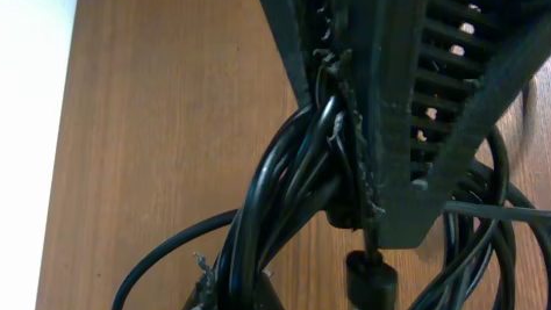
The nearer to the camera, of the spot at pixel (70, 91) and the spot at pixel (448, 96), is the spot at pixel (448, 96).
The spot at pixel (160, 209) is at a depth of 45.8 centimetres.
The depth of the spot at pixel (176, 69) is 50.5 centimetres.
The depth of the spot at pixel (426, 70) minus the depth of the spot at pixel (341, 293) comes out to -27.2 centimetres.
